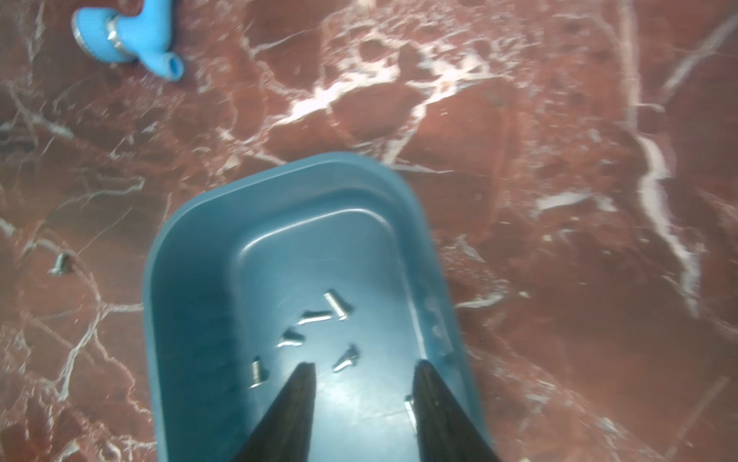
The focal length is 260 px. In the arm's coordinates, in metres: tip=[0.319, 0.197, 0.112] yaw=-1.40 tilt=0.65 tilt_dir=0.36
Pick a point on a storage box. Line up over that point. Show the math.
Storage box: at (191, 319)
Going straight down, the gripper lands at: (382, 328)
Error right in the image ≈ -0.116 m
Error up in the image ≈ 0.007 m
Image right, in the arm's axes = (cos(yaw), sin(yaw)) = (cos(-1.40), sin(-1.40)) = (0.170, -0.985)
Image up, in the arm's axes = (-sin(yaw), cos(yaw)) = (0.985, 0.170)
Move = error right * image right + error up * image up = -0.116 * (0.170, -0.985) + 0.007 * (0.985, 0.170) = (-0.013, 0.115) m
Goal = tip + move = (0.319, 0.197) + (-0.013, 0.115) = (0.306, 0.312) m
Distance to move = sqrt((-0.013)^2 + 0.115^2) = 0.116 m
Lined up to begin with (within 0.02 m)? 0.116 >= 0.02, so no
